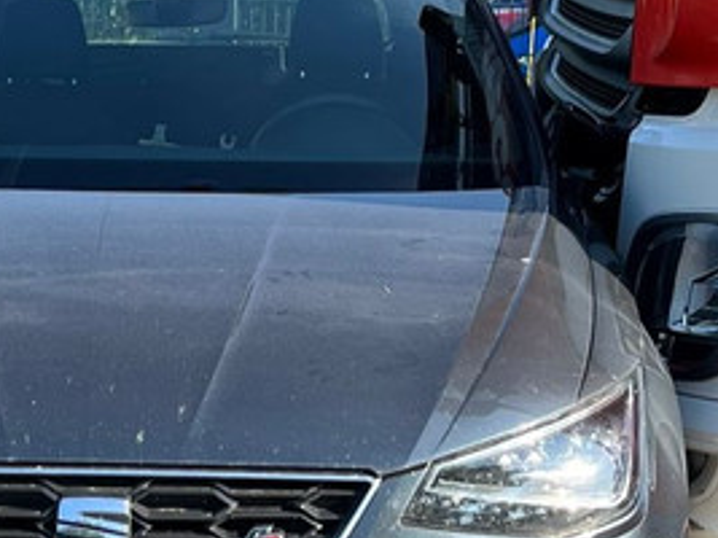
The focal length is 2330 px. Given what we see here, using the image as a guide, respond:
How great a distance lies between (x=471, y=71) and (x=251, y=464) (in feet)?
5.73

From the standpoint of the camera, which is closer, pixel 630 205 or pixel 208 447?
pixel 208 447

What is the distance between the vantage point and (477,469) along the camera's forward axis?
3261mm

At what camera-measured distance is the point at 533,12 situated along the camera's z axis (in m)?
6.42

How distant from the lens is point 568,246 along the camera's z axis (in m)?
4.07

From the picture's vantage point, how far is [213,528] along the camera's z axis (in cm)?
315

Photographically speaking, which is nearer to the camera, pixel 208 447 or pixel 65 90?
pixel 208 447

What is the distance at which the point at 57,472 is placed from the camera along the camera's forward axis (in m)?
3.15

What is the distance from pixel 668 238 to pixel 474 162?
1.50 feet

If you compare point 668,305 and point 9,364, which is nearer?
point 9,364

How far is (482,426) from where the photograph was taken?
3303 mm

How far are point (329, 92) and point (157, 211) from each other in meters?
0.64

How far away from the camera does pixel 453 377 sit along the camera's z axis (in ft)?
11.2

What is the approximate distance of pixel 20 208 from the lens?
4077mm

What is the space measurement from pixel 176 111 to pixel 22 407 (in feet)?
4.43

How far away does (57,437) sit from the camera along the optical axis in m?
3.20

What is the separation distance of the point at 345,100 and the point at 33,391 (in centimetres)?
142

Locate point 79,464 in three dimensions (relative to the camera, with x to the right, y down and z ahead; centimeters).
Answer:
(-38, 26, 315)

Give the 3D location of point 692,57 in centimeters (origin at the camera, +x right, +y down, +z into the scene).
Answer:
(58, -37, 407)

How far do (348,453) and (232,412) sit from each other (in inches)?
7.1

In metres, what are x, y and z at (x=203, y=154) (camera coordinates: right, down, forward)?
(-0.29, -0.22, 4.39)
